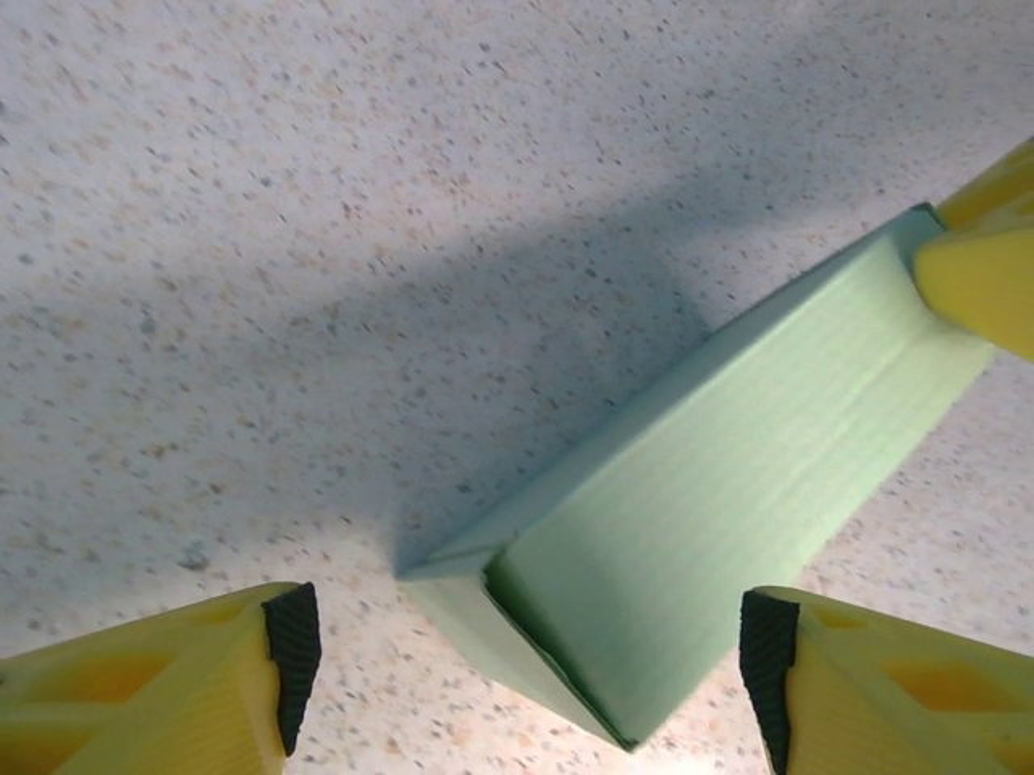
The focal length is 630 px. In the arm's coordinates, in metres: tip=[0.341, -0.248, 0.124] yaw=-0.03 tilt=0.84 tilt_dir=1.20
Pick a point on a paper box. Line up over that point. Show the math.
Paper box: pixel (590, 596)
Going straight down, the gripper lands at: (487, 611)
Offset right in the image ≈ 0.018 m
Offset up in the image ≈ 0.003 m
Image right, in the arm's axes = (cos(yaw), sin(yaw)) = (cos(-0.03), sin(-0.03)) = (1.000, -0.030)
Image up, in the arm's axes = (-sin(yaw), cos(yaw)) = (0.030, 1.000)
Move = offset right * image right + offset up * image up = 0.018 * (1.000, -0.030) + 0.003 * (0.030, 1.000) = (0.018, 0.002) m
Target = tip + move = (0.341, -0.248) + (0.018, 0.002) = (0.359, -0.246) m
Distance to move = sqrt(0.018^2 + 0.002^2) = 0.018 m
Lined up before moving (within 0.02 m)? 0.018 < 0.02, so yes
